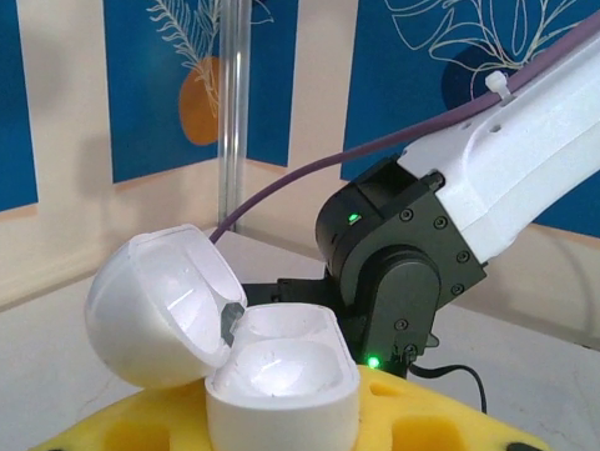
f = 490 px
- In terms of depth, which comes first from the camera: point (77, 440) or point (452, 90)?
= point (77, 440)
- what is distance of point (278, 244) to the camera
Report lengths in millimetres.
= 982
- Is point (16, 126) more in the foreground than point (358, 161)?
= yes
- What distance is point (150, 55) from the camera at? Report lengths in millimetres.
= 754
